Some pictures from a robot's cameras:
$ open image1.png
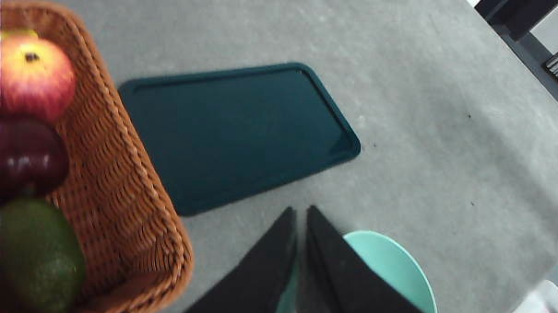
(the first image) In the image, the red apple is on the left.
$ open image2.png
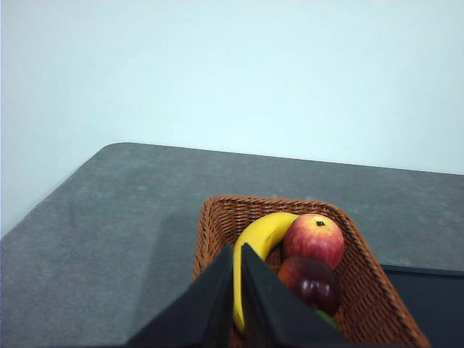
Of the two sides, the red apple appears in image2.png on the right.
